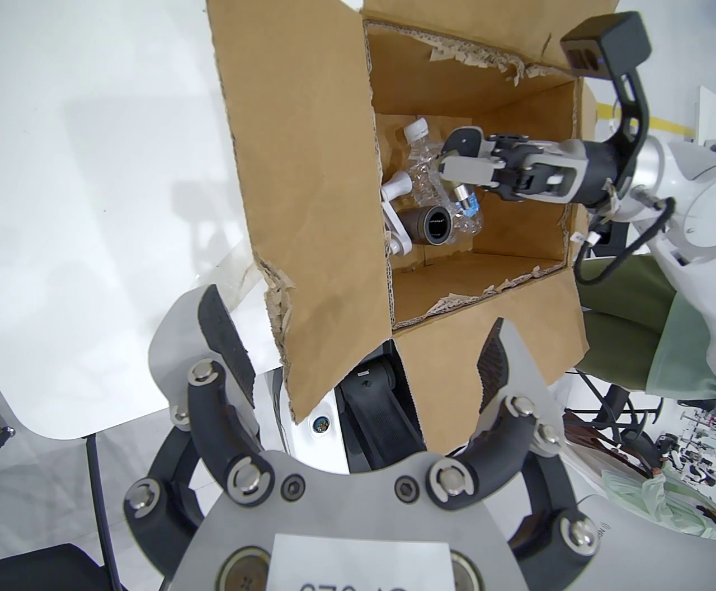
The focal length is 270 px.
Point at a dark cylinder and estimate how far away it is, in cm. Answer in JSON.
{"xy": [428, 224], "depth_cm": 33.0}
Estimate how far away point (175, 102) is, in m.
0.253
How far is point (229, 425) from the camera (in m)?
0.071
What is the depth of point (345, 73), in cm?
14.1
